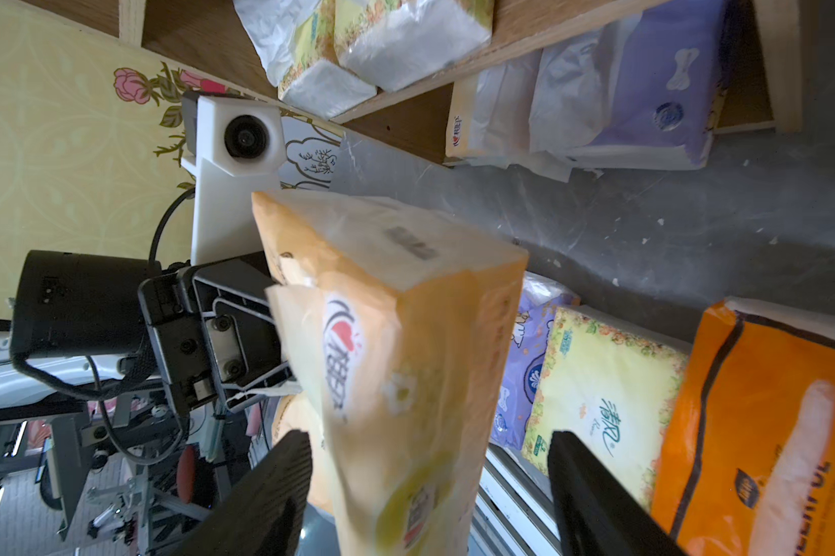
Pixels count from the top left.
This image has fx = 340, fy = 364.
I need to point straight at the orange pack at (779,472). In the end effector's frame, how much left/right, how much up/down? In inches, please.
Aligning the claw with the orange pack at (779,472) in the end effector's frame takes 6.3 in to the right and 2.5 in down.

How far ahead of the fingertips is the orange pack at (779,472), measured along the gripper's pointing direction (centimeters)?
Approximately 3.5 cm.

